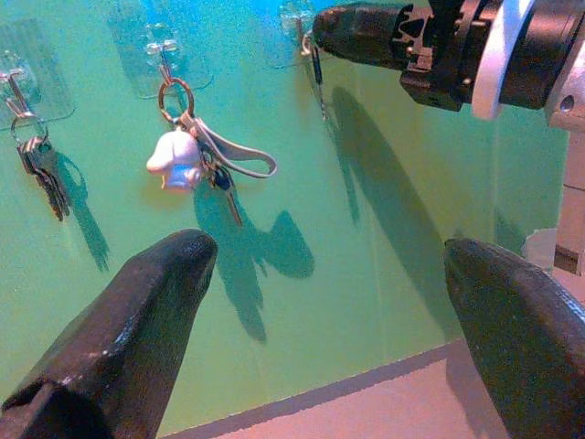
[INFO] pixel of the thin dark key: [316, 76]
